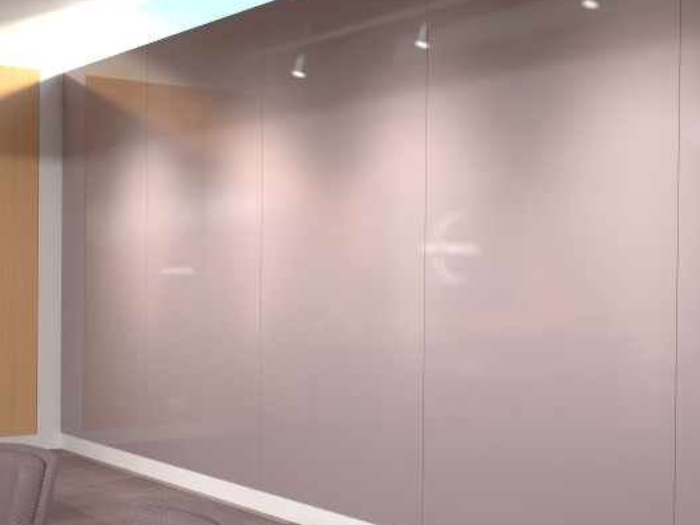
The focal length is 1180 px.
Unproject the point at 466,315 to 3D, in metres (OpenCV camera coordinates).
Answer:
(0.55, 0.25, 5.57)

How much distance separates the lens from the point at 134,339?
27.9 feet

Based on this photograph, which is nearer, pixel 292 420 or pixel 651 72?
pixel 651 72

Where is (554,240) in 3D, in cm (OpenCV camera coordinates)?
(88, -10, 510)

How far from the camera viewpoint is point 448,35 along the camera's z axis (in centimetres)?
570

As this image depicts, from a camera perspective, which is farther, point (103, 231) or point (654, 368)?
point (103, 231)

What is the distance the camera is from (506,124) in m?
5.36

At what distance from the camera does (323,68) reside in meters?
6.58

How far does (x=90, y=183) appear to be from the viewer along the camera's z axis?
918cm

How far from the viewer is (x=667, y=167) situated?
15.1 ft

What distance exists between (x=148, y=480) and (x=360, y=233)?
2.88m

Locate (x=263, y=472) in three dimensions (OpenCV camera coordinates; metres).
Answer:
(-0.52, 1.25, 7.04)

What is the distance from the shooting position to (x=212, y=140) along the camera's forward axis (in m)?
7.60

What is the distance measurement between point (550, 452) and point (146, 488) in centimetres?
358

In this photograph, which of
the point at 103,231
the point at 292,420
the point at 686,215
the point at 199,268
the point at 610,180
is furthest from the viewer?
the point at 103,231

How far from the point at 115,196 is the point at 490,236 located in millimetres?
4130

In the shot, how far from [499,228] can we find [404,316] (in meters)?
0.81

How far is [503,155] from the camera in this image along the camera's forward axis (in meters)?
5.37

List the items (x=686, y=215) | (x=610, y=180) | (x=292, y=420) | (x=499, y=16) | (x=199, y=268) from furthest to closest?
(x=199, y=268)
(x=292, y=420)
(x=499, y=16)
(x=610, y=180)
(x=686, y=215)

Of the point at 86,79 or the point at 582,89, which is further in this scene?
the point at 86,79

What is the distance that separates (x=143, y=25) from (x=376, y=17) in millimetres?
3526

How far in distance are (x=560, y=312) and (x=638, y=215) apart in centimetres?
59

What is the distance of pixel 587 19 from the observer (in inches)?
196
